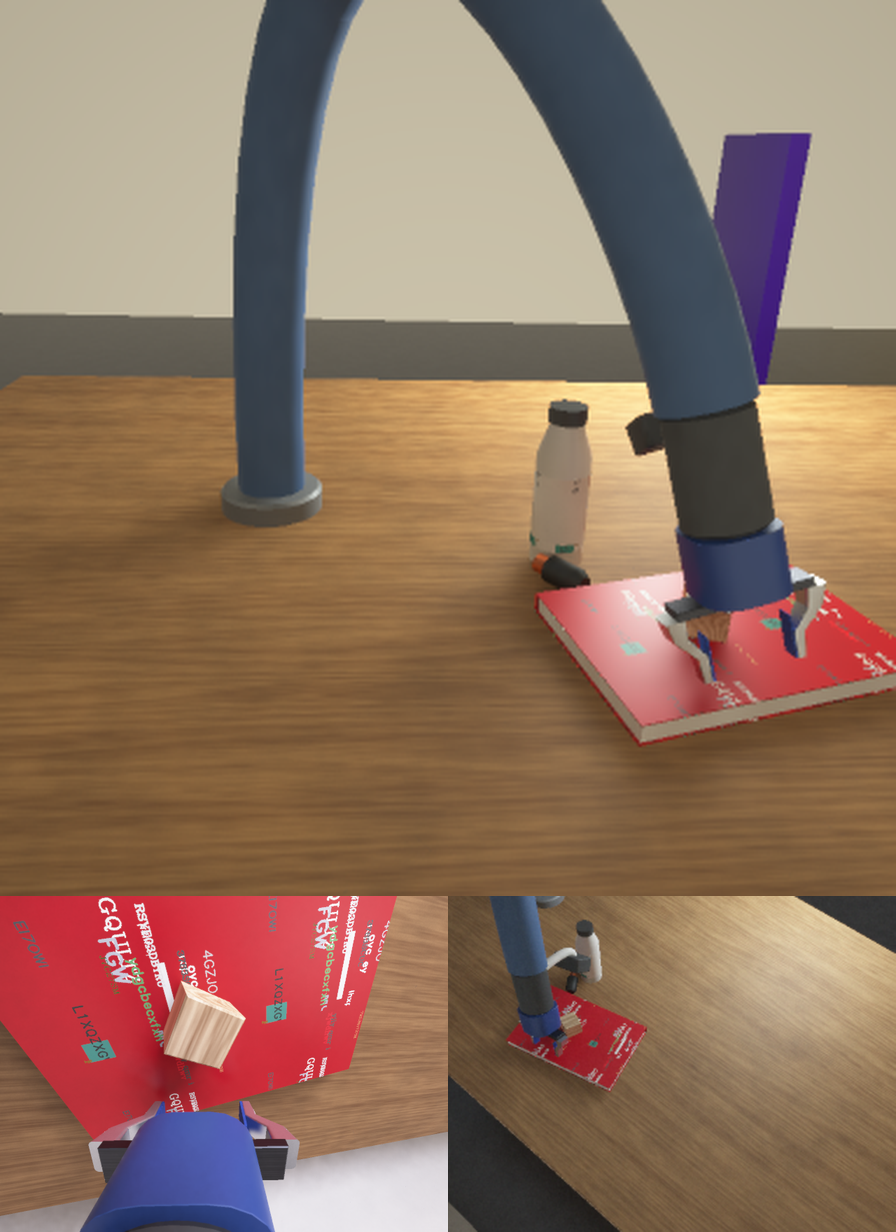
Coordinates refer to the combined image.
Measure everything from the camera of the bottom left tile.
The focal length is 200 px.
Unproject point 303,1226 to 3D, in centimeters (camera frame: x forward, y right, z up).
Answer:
(41.1, 16.1, -32.6)

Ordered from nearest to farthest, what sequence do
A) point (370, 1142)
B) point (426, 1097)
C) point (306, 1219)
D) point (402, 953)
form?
point (402, 953)
point (426, 1097)
point (370, 1142)
point (306, 1219)

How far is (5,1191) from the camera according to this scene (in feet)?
0.564

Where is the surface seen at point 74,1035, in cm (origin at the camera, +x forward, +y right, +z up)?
(10.8, -7.9, 1.5)

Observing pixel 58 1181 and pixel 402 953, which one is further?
pixel 58 1181

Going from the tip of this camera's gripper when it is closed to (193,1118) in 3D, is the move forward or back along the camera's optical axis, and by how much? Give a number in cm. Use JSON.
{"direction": "back", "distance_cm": 6.1}

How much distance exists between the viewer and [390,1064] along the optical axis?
0.702 feet

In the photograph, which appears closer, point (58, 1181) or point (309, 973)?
point (309, 973)

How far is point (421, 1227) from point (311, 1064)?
56.1 centimetres

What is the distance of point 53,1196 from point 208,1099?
179mm

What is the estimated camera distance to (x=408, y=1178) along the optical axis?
0.532 metres

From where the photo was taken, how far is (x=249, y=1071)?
151 mm

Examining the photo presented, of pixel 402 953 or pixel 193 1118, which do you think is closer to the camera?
pixel 193 1118

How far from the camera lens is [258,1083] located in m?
0.160

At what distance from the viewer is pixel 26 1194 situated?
18.0 cm

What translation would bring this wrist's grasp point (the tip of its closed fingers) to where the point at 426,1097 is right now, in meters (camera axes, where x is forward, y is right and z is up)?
(0.131, 0.284, -0.013)

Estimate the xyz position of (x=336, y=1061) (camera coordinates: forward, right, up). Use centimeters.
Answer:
(16.9, 9.3, 0.2)

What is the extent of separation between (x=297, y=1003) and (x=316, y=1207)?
1.620ft

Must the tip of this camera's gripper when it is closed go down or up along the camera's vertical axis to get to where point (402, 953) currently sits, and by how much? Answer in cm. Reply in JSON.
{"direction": "up", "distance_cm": 11.1}

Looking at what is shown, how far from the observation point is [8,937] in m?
0.082

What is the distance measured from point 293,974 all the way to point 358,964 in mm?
45

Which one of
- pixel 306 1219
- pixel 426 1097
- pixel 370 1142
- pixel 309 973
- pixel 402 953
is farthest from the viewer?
pixel 306 1219

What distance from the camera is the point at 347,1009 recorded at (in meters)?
0.144

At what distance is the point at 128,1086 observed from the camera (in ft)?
0.434

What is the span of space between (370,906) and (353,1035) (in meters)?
0.082

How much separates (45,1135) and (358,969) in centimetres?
24.8

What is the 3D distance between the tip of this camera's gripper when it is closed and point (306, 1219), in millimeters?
444
